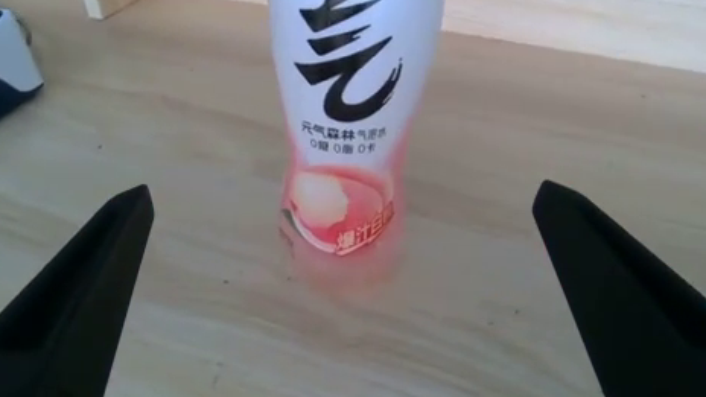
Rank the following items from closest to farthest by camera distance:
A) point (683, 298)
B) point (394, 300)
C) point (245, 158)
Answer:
point (683, 298), point (394, 300), point (245, 158)

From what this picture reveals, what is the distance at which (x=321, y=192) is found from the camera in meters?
0.230

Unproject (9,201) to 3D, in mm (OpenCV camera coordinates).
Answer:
(-212, 2, 285)

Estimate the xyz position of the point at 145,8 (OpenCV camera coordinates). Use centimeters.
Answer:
(-22.0, -20.1, 51.1)

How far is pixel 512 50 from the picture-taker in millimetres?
463

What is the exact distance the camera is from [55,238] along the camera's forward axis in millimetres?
264

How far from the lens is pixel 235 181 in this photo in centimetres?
31.0

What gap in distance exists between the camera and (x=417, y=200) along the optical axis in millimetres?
307

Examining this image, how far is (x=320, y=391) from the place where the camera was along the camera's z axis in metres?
0.208

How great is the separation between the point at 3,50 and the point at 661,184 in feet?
1.576

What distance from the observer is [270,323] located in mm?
232

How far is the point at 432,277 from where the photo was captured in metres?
0.260

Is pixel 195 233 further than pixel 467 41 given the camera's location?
No

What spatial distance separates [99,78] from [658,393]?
433mm

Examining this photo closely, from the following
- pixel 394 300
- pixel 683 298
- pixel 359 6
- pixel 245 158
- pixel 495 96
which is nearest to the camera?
pixel 683 298

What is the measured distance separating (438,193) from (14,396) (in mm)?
271

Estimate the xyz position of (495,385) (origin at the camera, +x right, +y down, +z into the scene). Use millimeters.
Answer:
(61, 82, 217)

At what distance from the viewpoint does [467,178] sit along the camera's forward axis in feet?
1.068

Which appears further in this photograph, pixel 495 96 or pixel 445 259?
pixel 495 96

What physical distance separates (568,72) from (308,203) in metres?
0.306

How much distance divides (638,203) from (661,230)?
2.4 centimetres

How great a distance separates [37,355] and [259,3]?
0.524 metres

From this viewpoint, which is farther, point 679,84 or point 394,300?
point 679,84
